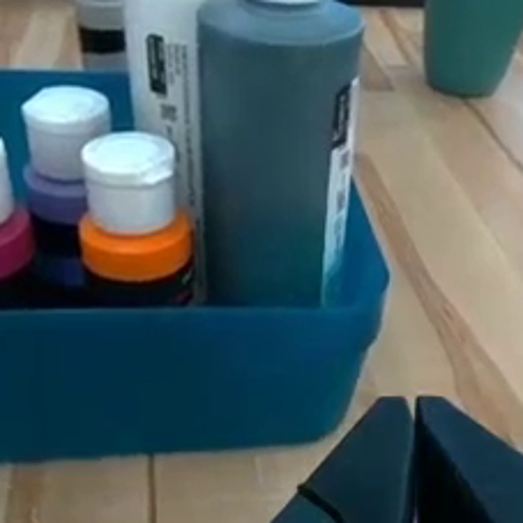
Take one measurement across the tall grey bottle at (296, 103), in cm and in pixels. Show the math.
Real size ≈ 4.6 cm
Opposite edges: (201, 103), (355, 103)
Size in the image = 355 - 201 = 154 px
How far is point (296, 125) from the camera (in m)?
0.216
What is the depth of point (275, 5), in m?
0.207
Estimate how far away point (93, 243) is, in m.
0.221
